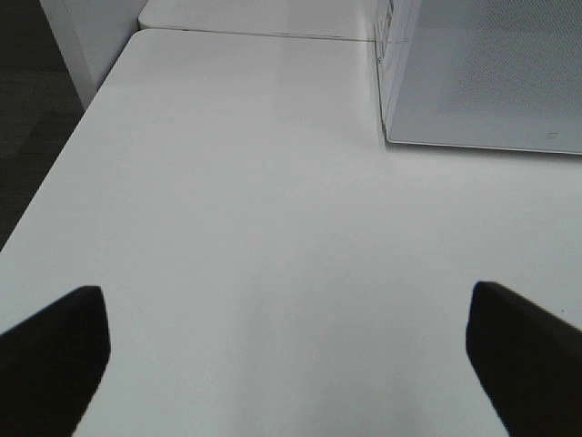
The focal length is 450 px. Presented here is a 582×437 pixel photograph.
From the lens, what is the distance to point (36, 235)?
15.83 inches

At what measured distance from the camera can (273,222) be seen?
1.363 feet

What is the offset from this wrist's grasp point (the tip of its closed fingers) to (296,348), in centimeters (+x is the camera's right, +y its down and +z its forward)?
(0.6, 7.9, 21.2)

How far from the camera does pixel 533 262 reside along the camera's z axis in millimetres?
387

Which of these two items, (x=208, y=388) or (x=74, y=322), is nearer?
(x=74, y=322)

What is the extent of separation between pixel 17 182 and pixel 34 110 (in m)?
0.428

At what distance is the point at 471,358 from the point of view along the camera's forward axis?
0.121 meters

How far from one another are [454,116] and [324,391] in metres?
0.284

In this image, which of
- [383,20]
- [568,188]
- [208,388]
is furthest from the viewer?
[383,20]

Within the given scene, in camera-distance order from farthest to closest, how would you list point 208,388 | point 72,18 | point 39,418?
point 72,18, point 208,388, point 39,418

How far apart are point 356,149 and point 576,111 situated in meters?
0.211

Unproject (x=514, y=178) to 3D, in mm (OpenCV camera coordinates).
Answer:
(227, -20, 456)

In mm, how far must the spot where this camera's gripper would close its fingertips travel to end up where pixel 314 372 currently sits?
221

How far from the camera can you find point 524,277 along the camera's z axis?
37.6 centimetres

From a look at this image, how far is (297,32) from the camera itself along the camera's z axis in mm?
674

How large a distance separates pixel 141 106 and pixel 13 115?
1.709 metres

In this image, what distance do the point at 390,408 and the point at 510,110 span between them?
29.7 centimetres

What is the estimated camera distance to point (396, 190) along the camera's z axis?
1.464 feet

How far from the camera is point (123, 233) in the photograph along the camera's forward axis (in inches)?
15.94

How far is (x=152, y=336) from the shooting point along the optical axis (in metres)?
0.338

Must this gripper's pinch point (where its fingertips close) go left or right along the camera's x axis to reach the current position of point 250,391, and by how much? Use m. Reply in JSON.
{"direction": "left", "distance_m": 0.027}

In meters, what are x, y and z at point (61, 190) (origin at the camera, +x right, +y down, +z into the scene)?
(-0.221, -0.008, 0.440)

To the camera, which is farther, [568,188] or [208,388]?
[568,188]

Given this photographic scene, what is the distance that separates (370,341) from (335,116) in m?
0.283

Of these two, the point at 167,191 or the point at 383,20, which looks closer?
the point at 167,191

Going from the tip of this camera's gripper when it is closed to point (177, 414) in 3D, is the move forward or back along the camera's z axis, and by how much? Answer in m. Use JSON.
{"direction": "forward", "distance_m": 0.181}

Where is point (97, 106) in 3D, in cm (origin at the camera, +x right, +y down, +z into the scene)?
(-22.7, -10.9, 53.7)
